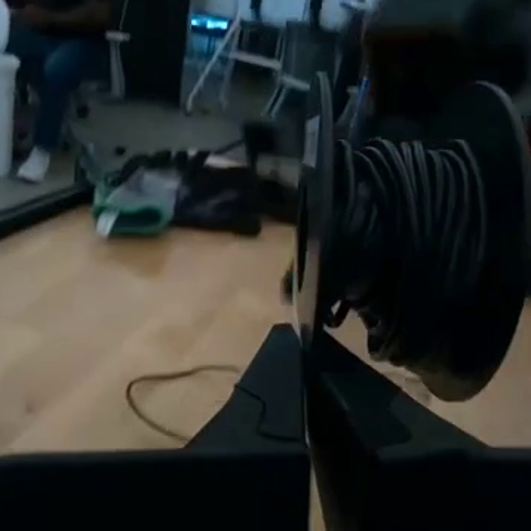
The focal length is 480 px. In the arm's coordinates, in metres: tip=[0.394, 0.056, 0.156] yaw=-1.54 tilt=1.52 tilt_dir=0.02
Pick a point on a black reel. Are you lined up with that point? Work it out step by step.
Black reel: pixel (416, 229)
Spot straight below the gripper: (309, 351)
Offset right in the picture ≈ 0.015 m
Offset up in the picture ≈ 0.004 m
Picture right, in the arm's axes = (cos(yaw), sin(yaw)) = (cos(-1.54), sin(-1.54)) = (0.031, -1.000)
Picture up, in the arm's axes = (-sin(yaw), cos(yaw)) = (1.000, 0.031)
Move = offset right × picture right + offset up × picture up = 0.015 × (0.031, -1.000) + 0.004 × (1.000, 0.031) = (0.004, -0.015) m
Target = tip + move = (0.394, 0.056) + (0.004, -0.015) = (0.398, 0.041) m
Length of the move = √(0.004² + (-0.015)²) = 0.016 m
Lined up (within 0.02 m)? 0.016 < 0.02, so yes
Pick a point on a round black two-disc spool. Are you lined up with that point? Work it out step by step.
Round black two-disc spool: pixel (459, 377)
Spot straight below the gripper: (309, 351)
Offset right in the picture ≈ 0.032 m
Offset up in the picture ≈ -0.008 m
Picture right, in the arm's axes = (cos(yaw), sin(yaw)) = (cos(-1.54), sin(-1.54)) = (0.031, -1.000)
Picture up, in the arm's axes = (-sin(yaw), cos(yaw)) = (1.000, 0.031)
Move = offset right × picture right + offset up × picture up = 0.032 × (0.031, -1.000) + (-0.008) × (1.000, 0.031) = (-0.007, -0.032) m
Target = tip + move = (0.394, 0.056) + (-0.007, -0.032) = (0.387, 0.024) m
Length of the move = √((-0.007)² + (-0.032)²) = 0.033 m
Lined up (within 0.02 m)? 0.033 ≥ 0.02, so no
